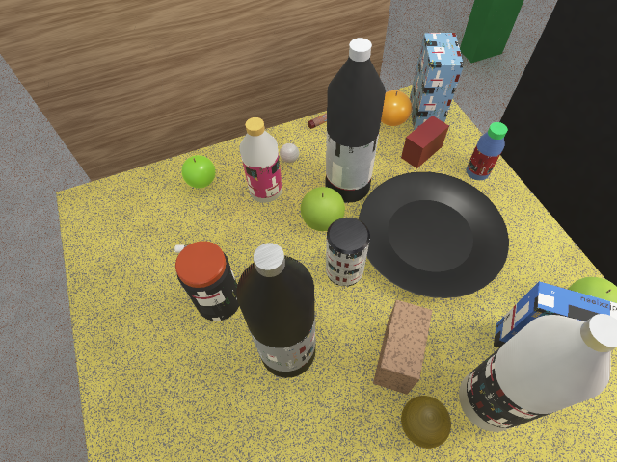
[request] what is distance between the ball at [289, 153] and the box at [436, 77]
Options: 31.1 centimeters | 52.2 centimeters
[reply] 31.1 centimeters
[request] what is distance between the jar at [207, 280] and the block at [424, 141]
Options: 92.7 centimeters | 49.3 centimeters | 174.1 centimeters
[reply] 49.3 centimeters
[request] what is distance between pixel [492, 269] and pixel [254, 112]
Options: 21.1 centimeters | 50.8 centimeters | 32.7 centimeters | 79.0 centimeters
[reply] 79.0 centimeters
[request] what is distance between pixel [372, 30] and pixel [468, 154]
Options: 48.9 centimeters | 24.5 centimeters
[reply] 48.9 centimeters
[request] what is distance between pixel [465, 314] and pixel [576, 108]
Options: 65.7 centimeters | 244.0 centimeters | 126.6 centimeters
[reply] 65.7 centimeters
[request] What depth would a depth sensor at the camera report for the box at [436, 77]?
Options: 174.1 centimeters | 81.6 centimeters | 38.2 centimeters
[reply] 81.6 centimeters
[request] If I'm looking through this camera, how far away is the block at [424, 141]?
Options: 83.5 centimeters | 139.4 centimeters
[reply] 83.5 centimeters
